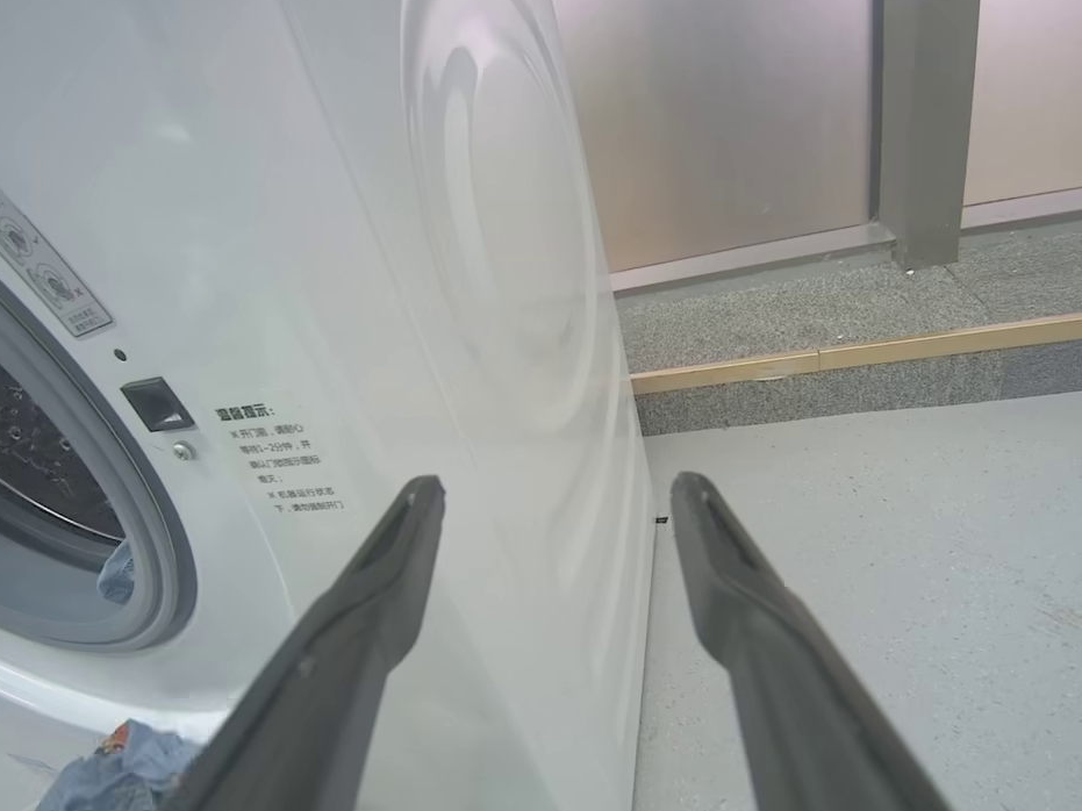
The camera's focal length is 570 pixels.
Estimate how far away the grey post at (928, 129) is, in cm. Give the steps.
Physical span ≈ 12.7 cm
Edge pixels: (881, 129), (968, 130)
Apparent span = √((968 − 881)² + (130 − 129)²) = 87 px
Distance = focal length × physical span / apparent span = 570 × 12.7 / 87 = 83.2 cm
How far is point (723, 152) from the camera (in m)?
1.017
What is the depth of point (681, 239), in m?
1.110
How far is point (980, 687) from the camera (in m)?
0.499
